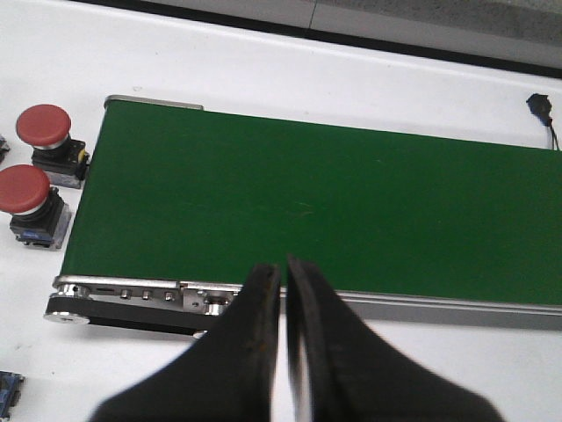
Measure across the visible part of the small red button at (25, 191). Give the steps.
True size: about 3.6 cm
Edges: (25, 164), (25, 212)
Size in the image = 212 - 164 = 48 px
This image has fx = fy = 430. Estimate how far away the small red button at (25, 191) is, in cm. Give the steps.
Distance from the camera = focal length * true size / size in the image = 430 * 3.6 / 48 = 32.2 cm
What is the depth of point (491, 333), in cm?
39.1
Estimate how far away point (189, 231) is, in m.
0.315
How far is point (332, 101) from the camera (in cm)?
49.2
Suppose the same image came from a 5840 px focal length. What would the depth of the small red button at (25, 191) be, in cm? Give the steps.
Distance from the camera = focal length * true size / size in the image = 5840 * 3.6 / 48 = 438.0 cm
